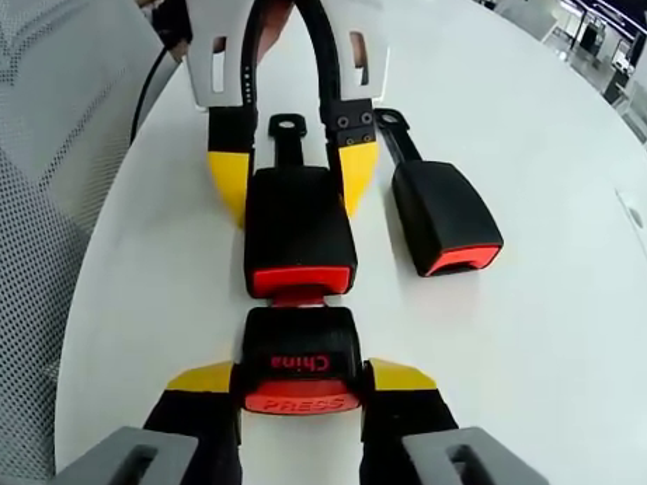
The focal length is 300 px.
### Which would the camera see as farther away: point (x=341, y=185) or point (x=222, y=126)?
point (x=341, y=185)

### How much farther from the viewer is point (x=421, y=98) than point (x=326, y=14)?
roughly 7.0 inches

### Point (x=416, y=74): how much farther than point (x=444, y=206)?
roughly 6.3 inches

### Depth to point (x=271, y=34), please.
roughly 5.1 inches

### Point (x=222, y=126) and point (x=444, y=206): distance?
roughly 4.9 inches

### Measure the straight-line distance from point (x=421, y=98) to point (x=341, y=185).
roughly 7.9 inches

